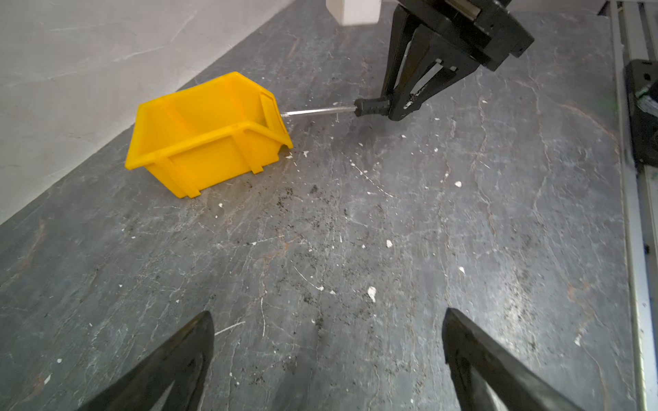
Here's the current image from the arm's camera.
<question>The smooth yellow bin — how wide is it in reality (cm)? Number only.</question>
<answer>13.0</answer>
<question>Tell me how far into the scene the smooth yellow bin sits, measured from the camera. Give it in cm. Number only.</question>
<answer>26.5</answer>
